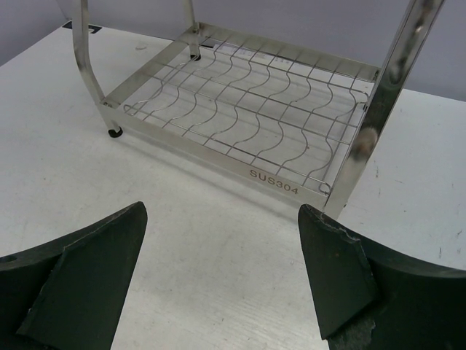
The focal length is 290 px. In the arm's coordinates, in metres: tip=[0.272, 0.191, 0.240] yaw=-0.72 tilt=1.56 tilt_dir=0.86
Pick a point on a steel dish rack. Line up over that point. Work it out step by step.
Steel dish rack: at (292, 117)
Spot straight below the gripper: (238, 316)
Error right in the image ≈ 0.097 m
Error up in the image ≈ 0.323 m
Image right, in the arm's axes = (cos(yaw), sin(yaw)) = (cos(-0.72), sin(-0.72)) = (0.752, -0.659)
Image up, in the arm's axes = (-sin(yaw), cos(yaw)) = (0.659, 0.752)
Move = error right × image right + error up × image up = 0.097 × (0.752, -0.659) + 0.323 × (0.659, 0.752) = (0.286, 0.179) m
Goal = tip + move = (0.272, 0.191) + (0.286, 0.179) = (0.558, 0.370) m
Distance to move = √(0.286² + 0.179²) = 0.337 m
Lined up before the move (within 0.02 m)? 0.337 ≥ 0.02, so no
